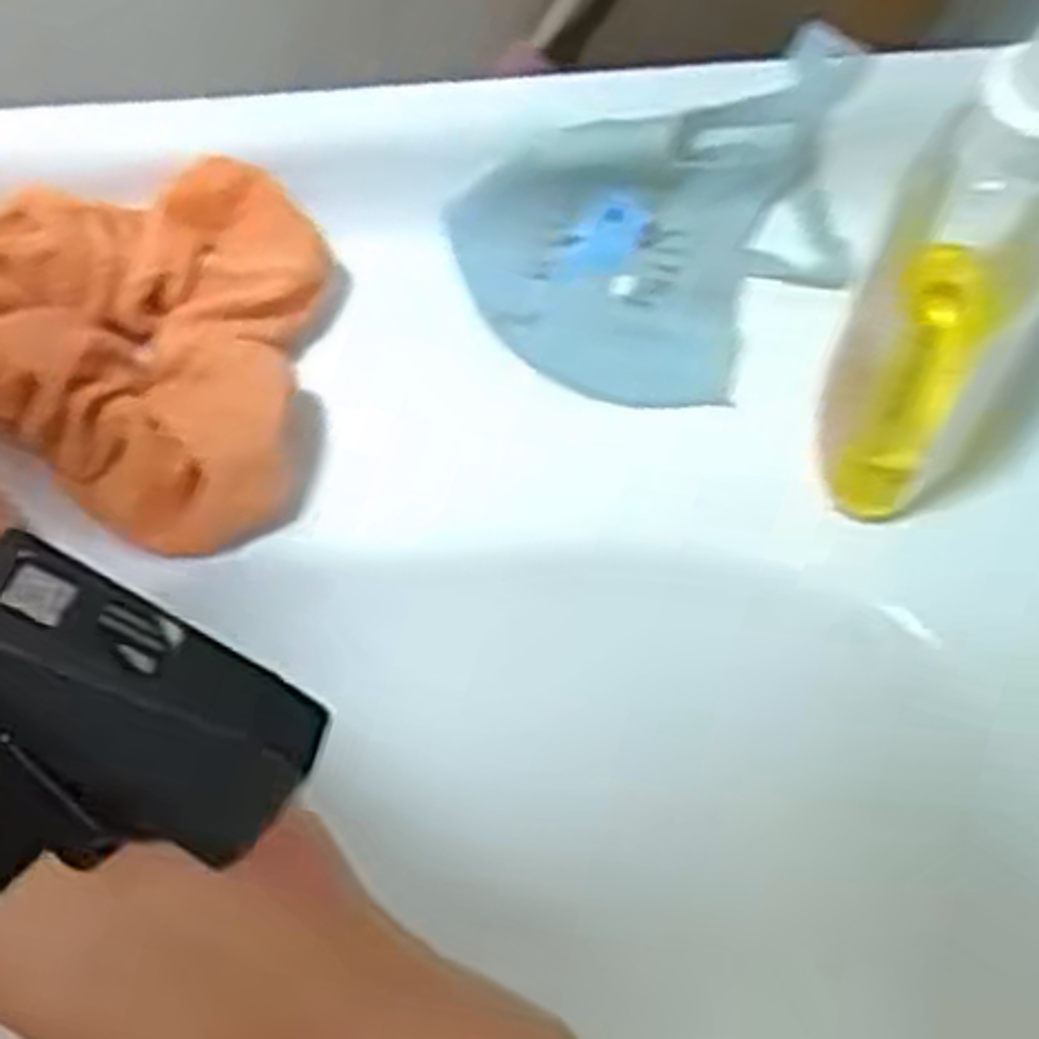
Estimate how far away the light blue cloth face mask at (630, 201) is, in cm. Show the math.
Opposite edges: (447, 238), (868, 58)
Real span ≈ 13.9 cm
Apparent span = √((868 − 447)² + (238 − 58)²) = 458 px
Focal length ≈ 1550 px
Distance = focal length × real span ÷ apparent span = 1550 × 13.9 ÷ 458 = 47.0 cm
